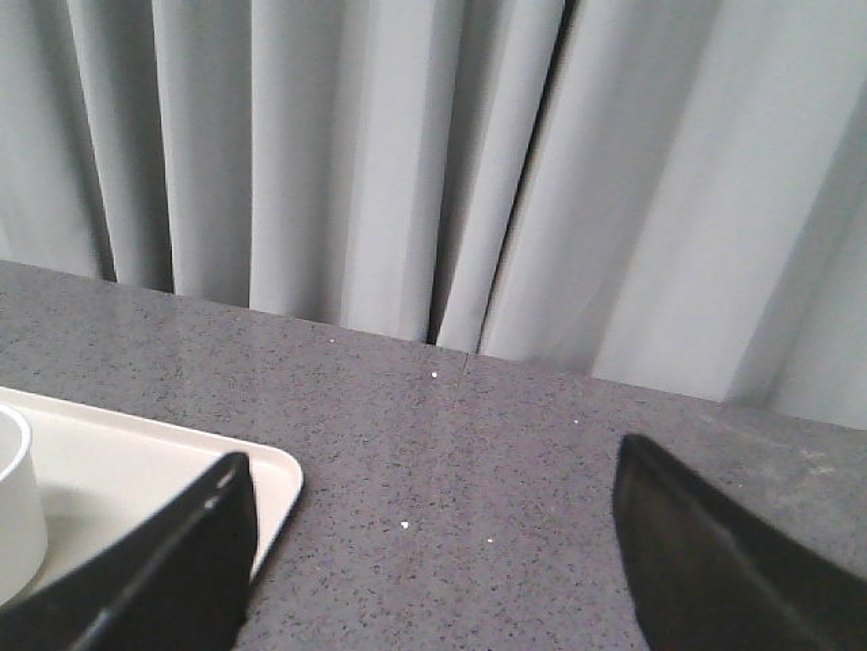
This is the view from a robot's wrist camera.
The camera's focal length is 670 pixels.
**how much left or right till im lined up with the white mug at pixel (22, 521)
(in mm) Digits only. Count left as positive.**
+222

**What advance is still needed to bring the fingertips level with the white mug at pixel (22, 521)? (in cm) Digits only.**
19.7

